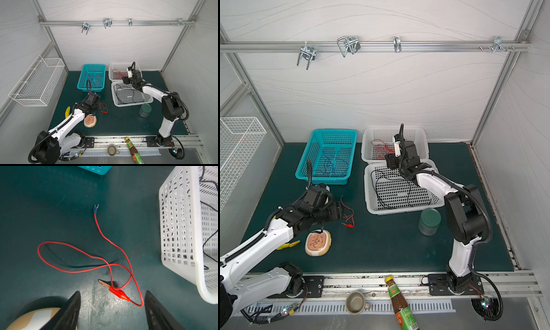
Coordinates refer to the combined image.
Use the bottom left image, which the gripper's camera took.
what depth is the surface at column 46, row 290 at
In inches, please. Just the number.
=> 6.4
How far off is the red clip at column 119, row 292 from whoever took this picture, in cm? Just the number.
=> 18.1
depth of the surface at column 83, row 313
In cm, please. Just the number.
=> 18.0
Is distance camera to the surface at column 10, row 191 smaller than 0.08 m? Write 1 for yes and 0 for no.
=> 0
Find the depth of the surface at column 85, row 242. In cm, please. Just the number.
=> 18.5
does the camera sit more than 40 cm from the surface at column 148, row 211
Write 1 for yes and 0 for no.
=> 0
